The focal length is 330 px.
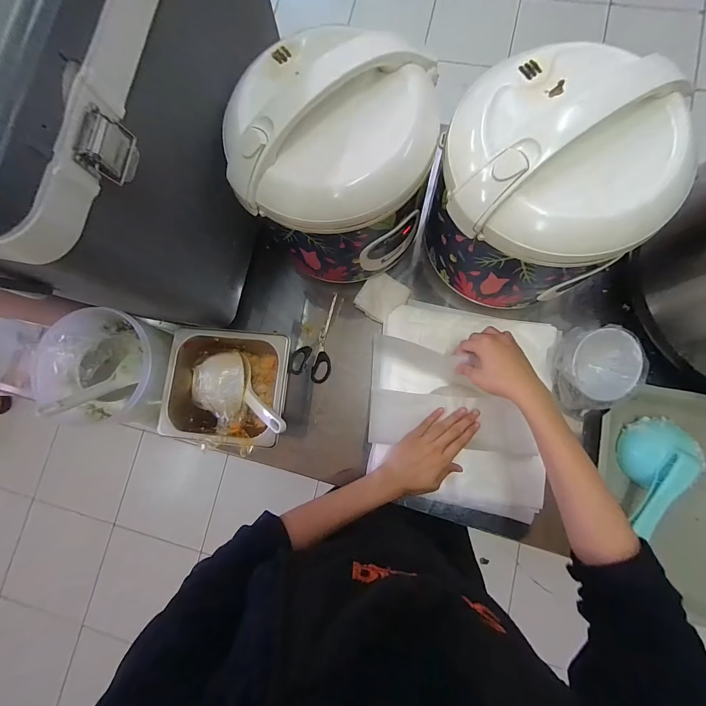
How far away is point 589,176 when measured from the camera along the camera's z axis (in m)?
0.331

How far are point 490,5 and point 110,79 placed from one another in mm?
2228

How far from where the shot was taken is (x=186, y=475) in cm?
161.4

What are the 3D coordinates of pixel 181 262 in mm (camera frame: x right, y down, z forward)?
(-232, -122, 444)

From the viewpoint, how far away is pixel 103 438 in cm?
113.3

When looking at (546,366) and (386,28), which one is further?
(386,28)

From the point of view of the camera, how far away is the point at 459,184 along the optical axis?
35.2cm

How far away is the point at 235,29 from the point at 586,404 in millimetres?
679

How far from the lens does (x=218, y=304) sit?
53.0cm

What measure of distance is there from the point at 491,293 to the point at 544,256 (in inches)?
4.17

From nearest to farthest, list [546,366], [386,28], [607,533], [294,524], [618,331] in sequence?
[607,533] → [294,524] → [618,331] → [546,366] → [386,28]

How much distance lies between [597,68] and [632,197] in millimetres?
138

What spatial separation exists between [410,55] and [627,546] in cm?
54.3

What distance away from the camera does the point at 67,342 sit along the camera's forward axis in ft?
1.464

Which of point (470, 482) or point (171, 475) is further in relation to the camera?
point (171, 475)

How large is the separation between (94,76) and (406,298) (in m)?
0.432

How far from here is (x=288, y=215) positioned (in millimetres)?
379

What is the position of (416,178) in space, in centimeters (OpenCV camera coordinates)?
(7.1, -19.5, 36.8)

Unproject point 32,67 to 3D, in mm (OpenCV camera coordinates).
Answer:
(-205, -182, 210)

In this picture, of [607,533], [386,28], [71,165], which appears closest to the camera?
[71,165]

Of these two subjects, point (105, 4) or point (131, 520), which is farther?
point (131, 520)

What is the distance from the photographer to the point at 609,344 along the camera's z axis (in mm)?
459

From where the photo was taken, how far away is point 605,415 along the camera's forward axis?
48.4cm
